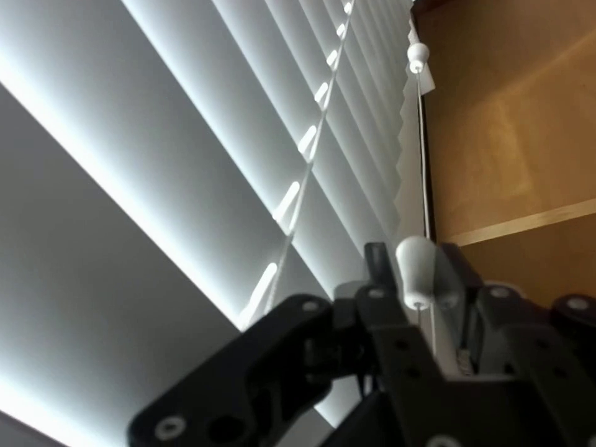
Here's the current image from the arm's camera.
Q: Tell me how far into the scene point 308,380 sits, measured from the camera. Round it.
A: Around 12 cm.
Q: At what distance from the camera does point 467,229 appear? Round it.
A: Around 59 cm.
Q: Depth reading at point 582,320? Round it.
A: Around 11 cm.
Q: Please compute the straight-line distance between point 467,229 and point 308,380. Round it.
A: Around 52 cm.
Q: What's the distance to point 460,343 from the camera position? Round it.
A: Around 14 cm.
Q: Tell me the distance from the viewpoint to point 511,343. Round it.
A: Around 10 cm.
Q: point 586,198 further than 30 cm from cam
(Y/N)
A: Y.
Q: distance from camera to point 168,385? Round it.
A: Around 13 cm.
